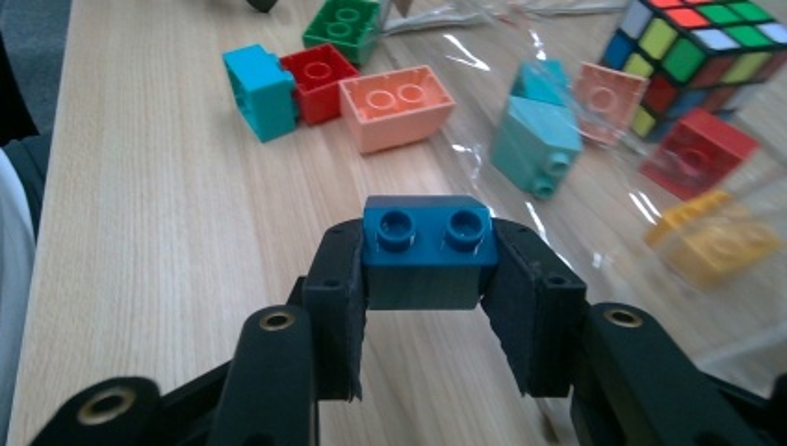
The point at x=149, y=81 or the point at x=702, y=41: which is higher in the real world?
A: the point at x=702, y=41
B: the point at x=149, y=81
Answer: A: the point at x=702, y=41
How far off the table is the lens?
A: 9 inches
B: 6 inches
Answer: B: 6 inches
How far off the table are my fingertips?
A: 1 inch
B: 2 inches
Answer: B: 2 inches
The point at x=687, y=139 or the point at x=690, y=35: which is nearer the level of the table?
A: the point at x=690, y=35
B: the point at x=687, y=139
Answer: B: the point at x=687, y=139
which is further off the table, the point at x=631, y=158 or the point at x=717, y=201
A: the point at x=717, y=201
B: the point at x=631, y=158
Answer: A: the point at x=717, y=201
